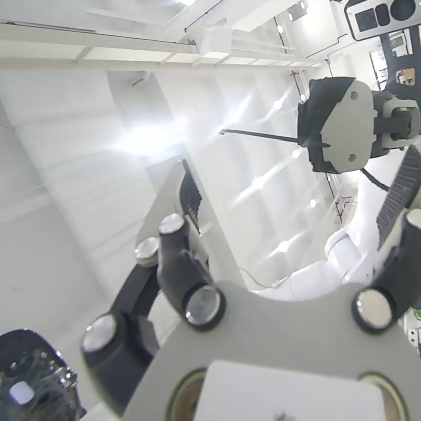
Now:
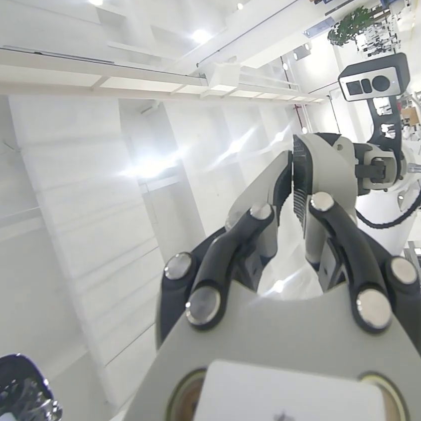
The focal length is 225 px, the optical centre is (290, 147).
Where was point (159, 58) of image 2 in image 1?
[143, 24]
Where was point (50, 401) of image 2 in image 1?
[63, 368]
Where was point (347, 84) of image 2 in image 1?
[357, 15]
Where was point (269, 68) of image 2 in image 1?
[262, 31]
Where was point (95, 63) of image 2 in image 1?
[75, 32]
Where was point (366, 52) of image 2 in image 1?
hidden
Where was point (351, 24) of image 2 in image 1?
out of view
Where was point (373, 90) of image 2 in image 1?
[391, 19]
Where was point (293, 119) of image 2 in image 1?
[290, 86]
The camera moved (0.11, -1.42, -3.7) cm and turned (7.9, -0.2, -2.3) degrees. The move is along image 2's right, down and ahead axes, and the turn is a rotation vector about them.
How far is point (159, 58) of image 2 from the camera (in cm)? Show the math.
Match in image 1: (143, 24)
Lens distortion: small
Corrected for the turn = (143, 24) rotated by (-7.9, 0.2, 2.3) degrees = (157, 57)
Shift in x = 157 - 159 = -2 px, too small to triangulate
Depth ≈ 454.5 cm
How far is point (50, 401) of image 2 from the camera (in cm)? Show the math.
Match in image 1: (63, 368)
Lens distortion: too large to triangulate
Depth ≈ 37.4 cm
